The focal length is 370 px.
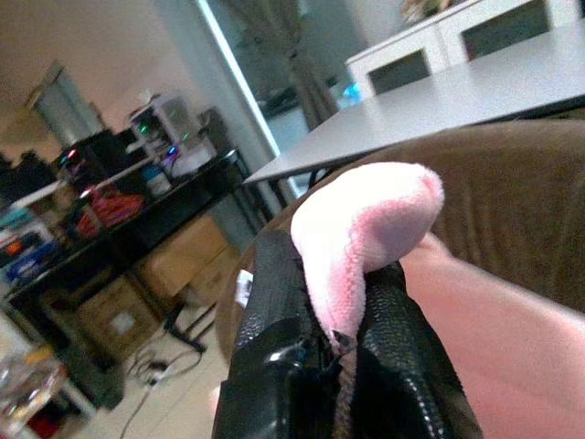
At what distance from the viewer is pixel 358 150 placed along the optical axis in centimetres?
87.7

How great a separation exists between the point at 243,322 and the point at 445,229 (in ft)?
2.051

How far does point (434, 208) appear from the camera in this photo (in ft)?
0.216

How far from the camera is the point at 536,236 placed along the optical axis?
515 mm

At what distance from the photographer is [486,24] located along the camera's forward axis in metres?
1.122

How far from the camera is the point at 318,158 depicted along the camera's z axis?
99.0 centimetres

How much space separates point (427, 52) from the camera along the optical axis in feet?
4.144

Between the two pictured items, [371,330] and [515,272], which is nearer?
[371,330]

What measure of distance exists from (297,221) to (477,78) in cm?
105.3

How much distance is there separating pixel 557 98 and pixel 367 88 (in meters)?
0.895

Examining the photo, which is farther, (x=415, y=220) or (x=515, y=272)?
(x=515, y=272)

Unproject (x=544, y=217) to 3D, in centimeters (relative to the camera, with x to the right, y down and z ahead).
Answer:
(34.2, 0.2, 50.5)

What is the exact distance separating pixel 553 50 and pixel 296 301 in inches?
42.09

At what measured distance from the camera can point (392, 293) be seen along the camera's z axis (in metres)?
0.067

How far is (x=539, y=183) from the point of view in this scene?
514mm

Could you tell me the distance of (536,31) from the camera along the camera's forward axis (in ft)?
3.480

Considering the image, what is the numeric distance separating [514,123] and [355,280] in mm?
674

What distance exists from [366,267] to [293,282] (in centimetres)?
1.3

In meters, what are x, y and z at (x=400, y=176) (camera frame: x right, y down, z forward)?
(0.019, -0.007, 0.065)

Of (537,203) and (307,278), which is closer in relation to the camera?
(307,278)

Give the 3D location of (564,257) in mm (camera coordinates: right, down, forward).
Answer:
(353, 53, 483)
